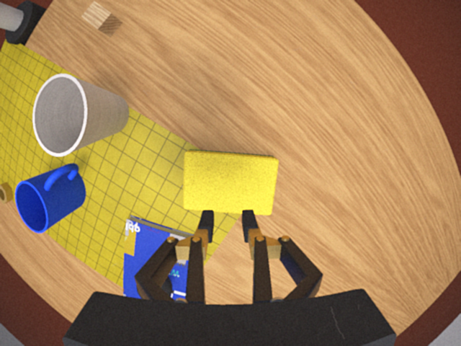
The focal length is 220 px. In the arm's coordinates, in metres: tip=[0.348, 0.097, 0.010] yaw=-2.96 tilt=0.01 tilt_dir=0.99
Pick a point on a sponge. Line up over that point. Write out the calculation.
Sponge: pixel (229, 182)
Where the gripper would land: (228, 183)
Offset right in the picture ≈ 0.001 m
Offset up in the picture ≈ 0.002 m
Picture right, in the arm's axes = (cos(yaw), sin(yaw)) = (cos(-2.96), sin(-2.96)) = (-0.984, -0.181)
Picture up, in the arm's axes = (-sin(yaw), cos(yaw)) = (0.181, -0.984)
Move = offset right × picture right + offset up × picture up = 0.001 × (-0.984, -0.181) + 0.002 × (0.181, -0.984) = (-0.001, -0.002) m
New position = tip + move = (0.348, 0.097) + (-0.001, -0.002) = (0.347, 0.095) m
Distance to move = √((-0.001)² + (-0.002)²) = 0.002 m
Lined up already (within 0.02 m)? 0.002 < 0.02, so yes
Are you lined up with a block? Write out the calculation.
Block: pixel (101, 19)
Where the gripper would land: (228, 183)
Offset right in the picture ≈ -0.161 m
Offset up in the picture ≈ 0.220 m
Picture right, in the arm's axes = (cos(yaw), sin(yaw)) = (cos(-2.96), sin(-2.96)) = (-0.984, -0.181)
Picture up, in the arm's axes = (-sin(yaw), cos(yaw)) = (0.181, -0.984)
Move = offset right × picture right + offset up × picture up = -0.161 × (-0.984, -0.181) + 0.220 × (0.181, -0.984) = (0.198, -0.187) m
New position = tip + move = (0.348, 0.097) + (0.198, -0.187) = (0.546, -0.090) m
Distance to move = √(0.198² + (-0.187)²) = 0.272 m
Lined up (within 0.02 m)? 0.272 ≥ 0.02, so no
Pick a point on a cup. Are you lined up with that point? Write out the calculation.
Cup: pixel (68, 114)
Where the gripper would land: (228, 183)
Offset right in the picture ≈ -0.189 m
Offset up in the picture ≈ 0.093 m
Picture right, in the arm's axes = (cos(yaw), sin(yaw)) = (cos(-2.96), sin(-2.96)) = (-0.984, -0.181)
Picture up, in the arm's axes = (-sin(yaw), cos(yaw)) = (0.181, -0.984)
Move = offset right × picture right + offset up × picture up = -0.189 × (-0.984, -0.181) + 0.093 × (0.181, -0.984) = (0.203, -0.057) m
New position = tip + move = (0.348, 0.097) + (0.203, -0.057) = (0.551, 0.040) m
Distance to move = √(0.203² + (-0.057)²) = 0.211 m
Lined up (within 0.02 m)? 0.211 ≥ 0.02, so no
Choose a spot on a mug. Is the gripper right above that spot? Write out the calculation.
Mug: pixel (52, 197)
Where the gripper would land: (228, 183)
Offset right in the picture ≈ -0.224 m
Offset up in the picture ≈ -0.006 m
Picture right, in the arm's axes = (cos(yaw), sin(yaw)) = (cos(-2.96), sin(-2.96)) = (-0.984, -0.181)
Picture up, in the arm's axes = (-sin(yaw), cos(yaw)) = (0.181, -0.984)
Move = offset right × picture right + offset up × picture up = -0.224 × (-0.984, -0.181) + (-0.006) × (0.181, -0.984) = (0.219, 0.046) m
New position = tip + move = (0.348, 0.097) + (0.219, 0.046) = (0.567, 0.143) m
Distance to move = √(0.219² + 0.046²) = 0.224 m
Lined up (within 0.02 m)? 0.224 ≥ 0.02, so no
